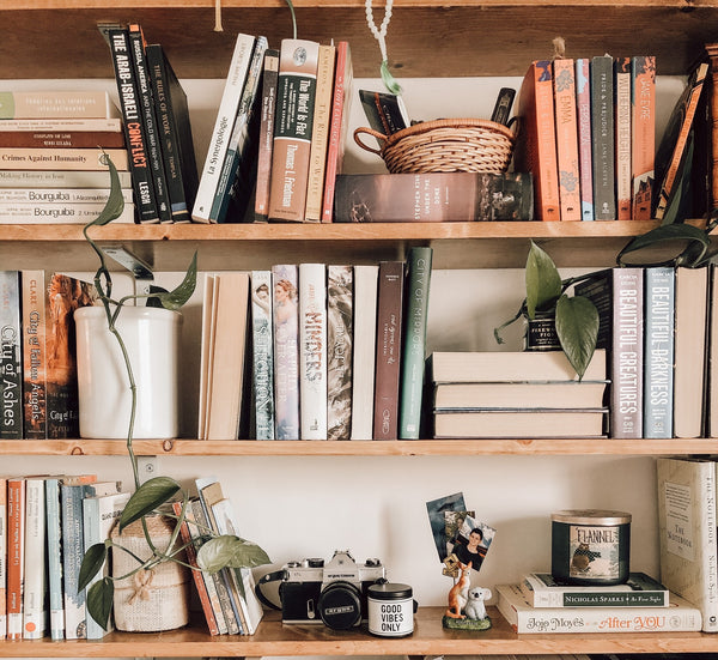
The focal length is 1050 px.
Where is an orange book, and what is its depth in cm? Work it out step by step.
Position in the image: (566, 139)
Edges: (563, 58), (571, 219)
Size in the image = sqrt((571 - 563)**2 + (219 - 58)**2) = 161 px
Actual size ~ 19.4 cm
Depth = focal length * actual size / size in the image = 1050 * 19.4 / 161 = 126.5 cm
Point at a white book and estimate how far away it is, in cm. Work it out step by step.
Position in the image: (596, 616)
Edges: (500, 611), (699, 621)
Size in the image = sqrt((699 - 500)**2 + (621 - 611)**2) = 199 px
Actual size ~ 24.0 cm
Depth = focal length * actual size / size in the image = 1050 * 24.0 / 199 = 126.6 cm
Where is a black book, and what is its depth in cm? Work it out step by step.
Position in the image: (174, 132)
Edges: (157, 43), (188, 220)
Size in the image = sqrt((188 - 157)**2 + (220 - 43)**2) = 180 px
Actual size ~ 21.7 cm
Depth = focal length * actual size / size in the image = 1050 * 21.7 / 180 = 126.6 cm
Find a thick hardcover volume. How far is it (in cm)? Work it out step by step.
Position in the image: (432, 197)
Edges: (334, 199), (533, 197)
Size in the image = sqrt((533 - 334)**2 + (199 - 197)**2) = 199 px
Actual size ~ 23.9 cm
Depth = focal length * actual size / size in the image = 1050 * 23.9 / 199 = 126.1 cm
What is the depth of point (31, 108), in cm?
128.7
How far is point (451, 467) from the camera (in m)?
1.438
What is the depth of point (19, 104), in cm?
128.8
